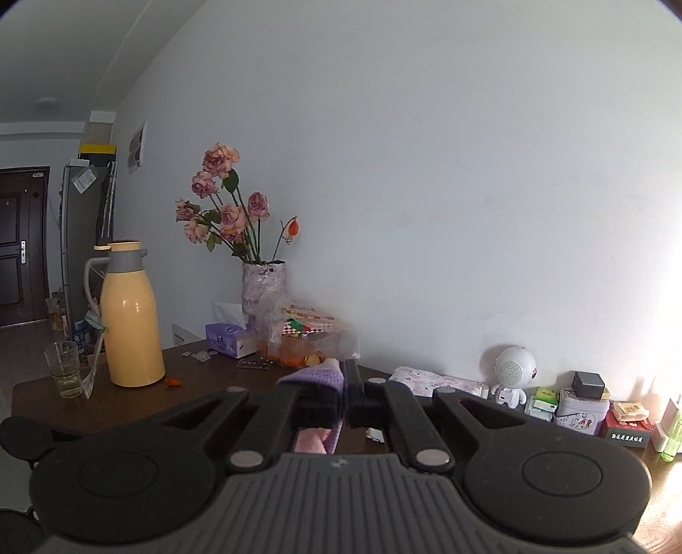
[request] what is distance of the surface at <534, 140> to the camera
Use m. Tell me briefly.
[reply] Roughly 0.484m from the viewpoint.
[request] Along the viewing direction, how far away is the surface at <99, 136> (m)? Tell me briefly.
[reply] Roughly 2.448m.
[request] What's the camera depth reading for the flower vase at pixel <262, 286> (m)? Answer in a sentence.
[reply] It's about 0.847m away.
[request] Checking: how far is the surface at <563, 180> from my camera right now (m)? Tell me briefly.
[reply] Roughly 0.466m.
